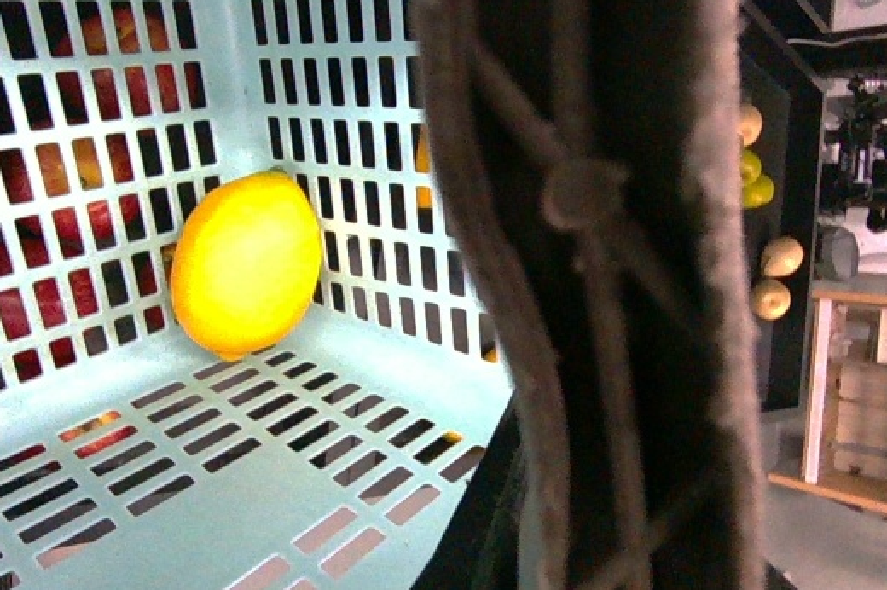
### Planning a pinch grasp on the lemon: how wide is it?
~2.9 in

### What's the camera's distance to the lemon?
~12.1 in

